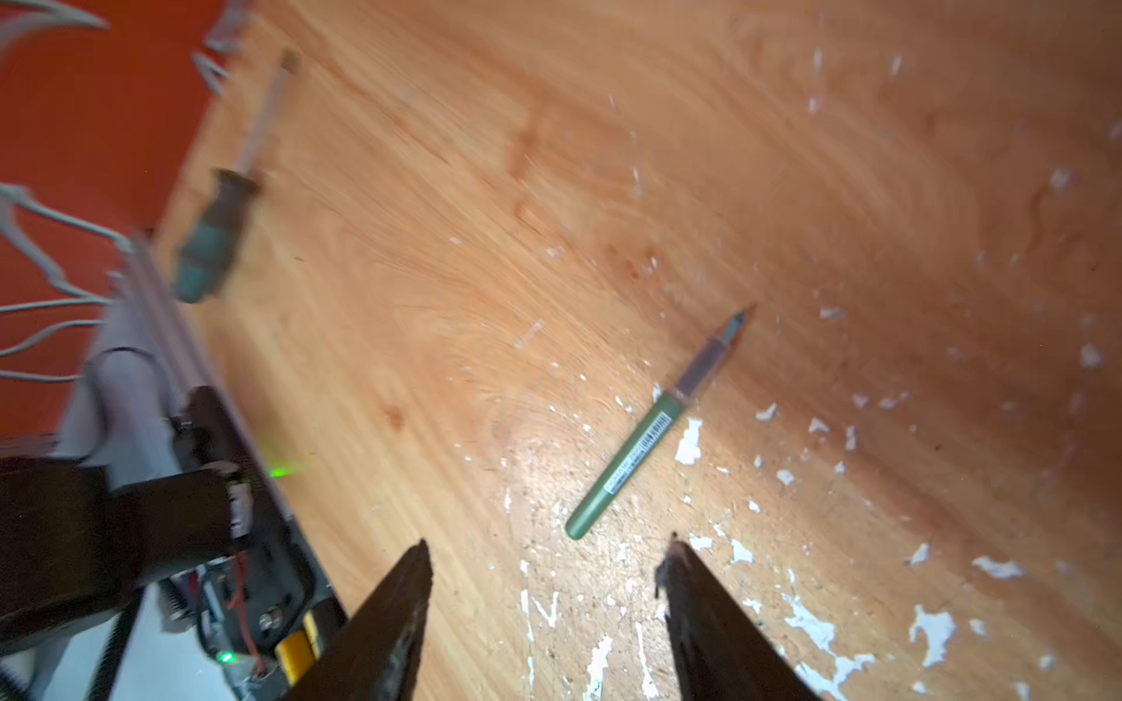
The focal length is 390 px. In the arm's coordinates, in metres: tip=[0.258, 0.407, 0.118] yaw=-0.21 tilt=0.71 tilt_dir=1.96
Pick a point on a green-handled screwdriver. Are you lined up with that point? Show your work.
Green-handled screwdriver: pixel (211, 243)
Where the gripper would land, going straight down: (643, 481)
Gap right in the image ≈ -0.340 m
Gap up in the image ≈ 0.145 m
Image right, in the arm's axes = (cos(yaw), sin(yaw)) = (cos(-0.21), sin(-0.21)) = (0.978, -0.208)
Image up, in the arm's axes = (-sin(yaw), cos(yaw)) = (0.208, 0.978)
Move = gap right * image right + gap up * image up = -0.340 * (0.978, -0.208) + 0.145 * (0.208, 0.978) = (-0.302, 0.213) m
Target = tip + move = (0.258, 0.407) + (-0.302, 0.213) = (-0.044, 0.620) m
Distance to move = sqrt((-0.302)^2 + 0.213^2) = 0.370 m
Lined up (within 0.02 m)? 0.370 >= 0.02, so no
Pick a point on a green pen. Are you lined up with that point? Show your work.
Green pen: pixel (644, 442)
Where the gripper would land, going straight down: (643, 481)
Gap right in the image ≈ 0.003 m
Gap up in the image ≈ 0.018 m
Image right, in the arm's axes = (cos(yaw), sin(yaw)) = (cos(-0.21), sin(-0.21)) = (0.978, -0.208)
Image up, in the arm's axes = (-sin(yaw), cos(yaw)) = (0.208, 0.978)
Move = gap right * image right + gap up * image up = 0.003 * (0.978, -0.208) + 0.018 * (0.208, 0.978) = (0.007, 0.017) m
Target = tip + move = (0.258, 0.407) + (0.007, 0.017) = (0.265, 0.424) m
Distance to move = sqrt(0.007^2 + 0.017^2) = 0.018 m
Lined up (within 0.02 m)? 0.018 < 0.02, so yes
